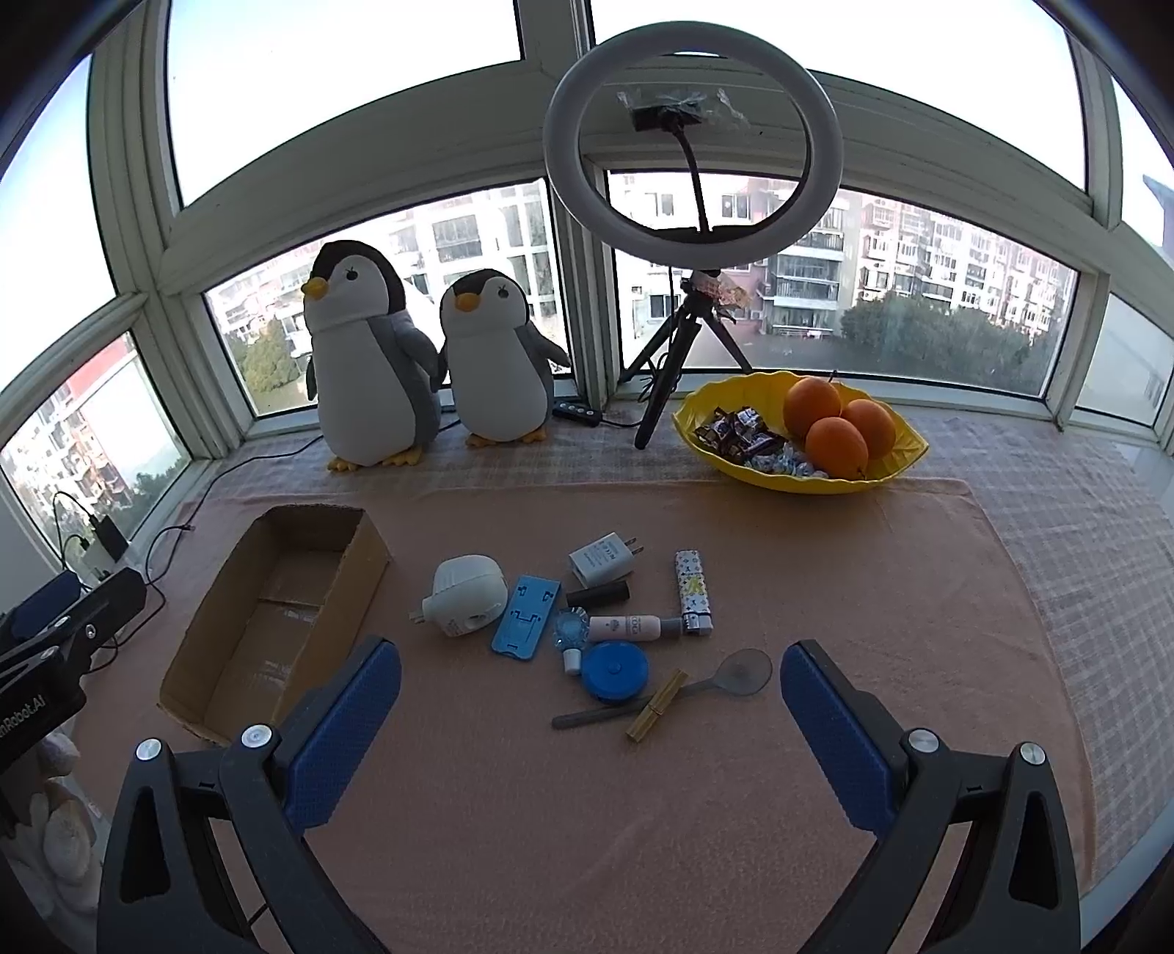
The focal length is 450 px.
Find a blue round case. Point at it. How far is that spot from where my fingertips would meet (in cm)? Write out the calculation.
Where the fingertips would meet: pixel (593, 634), depth ≈ 12.9 cm
Blue round case: pixel (615, 670), depth ≈ 31.7 cm
Forward = object depth − fingertip depth = 31.7 − 12.9 = 18.8 cm
Right of the fingertips ≈ 1.8 cm
Down from the fingertips ≈ 8.1 cm
Total distance = √(forward² + right² + down²) = √(18.8² + 1.8² + 8.1²) = 20.5 cm
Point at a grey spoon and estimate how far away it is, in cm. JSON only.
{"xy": [690, 687], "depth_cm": 30.9}
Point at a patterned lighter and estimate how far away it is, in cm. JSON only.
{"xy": [694, 593], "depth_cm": 36.1}
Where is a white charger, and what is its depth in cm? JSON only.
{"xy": [604, 560], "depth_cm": 38.2}
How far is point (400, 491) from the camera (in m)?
0.52
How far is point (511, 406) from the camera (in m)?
0.52
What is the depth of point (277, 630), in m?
0.37
